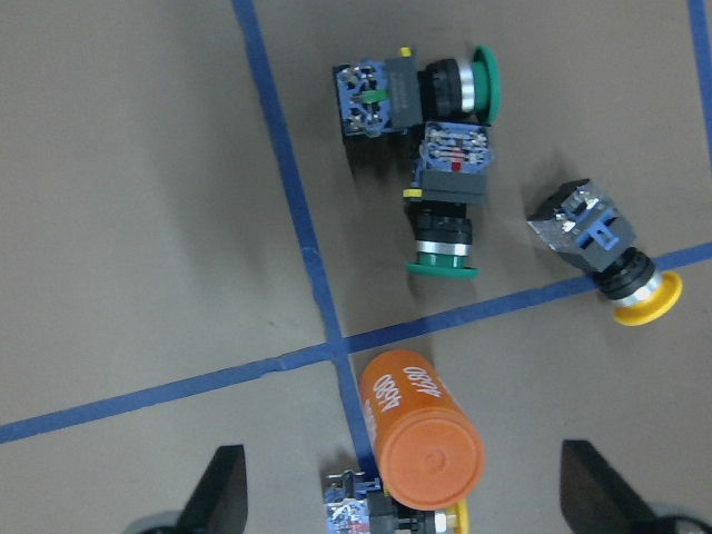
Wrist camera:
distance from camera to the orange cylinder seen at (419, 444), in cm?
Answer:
It's about 21.8 centimetres away.
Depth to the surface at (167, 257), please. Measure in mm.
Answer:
It's about 274 millimetres away.
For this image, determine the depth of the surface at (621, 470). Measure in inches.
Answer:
The camera is 12.7 inches from the surface at (621, 470).
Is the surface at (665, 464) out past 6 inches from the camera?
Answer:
Yes
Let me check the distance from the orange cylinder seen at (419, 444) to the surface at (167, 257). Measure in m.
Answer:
That's roughly 0.161 metres.
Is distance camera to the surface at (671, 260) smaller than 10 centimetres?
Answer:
No
